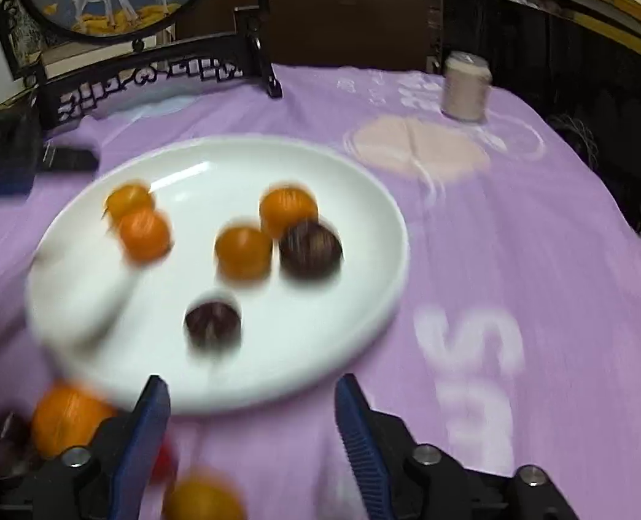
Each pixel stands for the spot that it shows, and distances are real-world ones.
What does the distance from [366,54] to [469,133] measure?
2.635 ft

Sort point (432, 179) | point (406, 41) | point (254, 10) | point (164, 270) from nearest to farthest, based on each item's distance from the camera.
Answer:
point (164, 270)
point (432, 179)
point (254, 10)
point (406, 41)

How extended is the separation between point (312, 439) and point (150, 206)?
0.671 ft

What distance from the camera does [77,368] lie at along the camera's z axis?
0.156 m

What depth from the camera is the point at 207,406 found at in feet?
0.491

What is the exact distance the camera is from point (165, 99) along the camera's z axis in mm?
537

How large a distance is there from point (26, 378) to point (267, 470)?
165 millimetres

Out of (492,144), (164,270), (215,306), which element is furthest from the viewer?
(492,144)

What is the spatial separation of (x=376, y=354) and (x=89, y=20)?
564 mm

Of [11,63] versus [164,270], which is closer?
[164,270]

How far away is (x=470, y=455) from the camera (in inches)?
6.50

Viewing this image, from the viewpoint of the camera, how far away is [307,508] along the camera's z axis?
0.146m

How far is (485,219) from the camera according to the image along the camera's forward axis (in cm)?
30.5

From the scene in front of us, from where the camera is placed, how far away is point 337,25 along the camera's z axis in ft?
3.373

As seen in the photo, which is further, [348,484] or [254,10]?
[254,10]

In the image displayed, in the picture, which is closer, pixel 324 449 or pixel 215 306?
pixel 324 449

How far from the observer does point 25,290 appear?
226 millimetres

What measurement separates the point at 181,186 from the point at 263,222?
0.349 ft

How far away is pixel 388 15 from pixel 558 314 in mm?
1104

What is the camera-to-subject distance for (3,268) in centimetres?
24.4

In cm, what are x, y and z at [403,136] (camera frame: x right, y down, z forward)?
(10.0, -14.4, 41.9)

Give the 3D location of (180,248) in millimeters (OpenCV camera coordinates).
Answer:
(-102, -10, 264)

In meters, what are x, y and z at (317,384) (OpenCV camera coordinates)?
(-0.001, 0.067, 0.197)
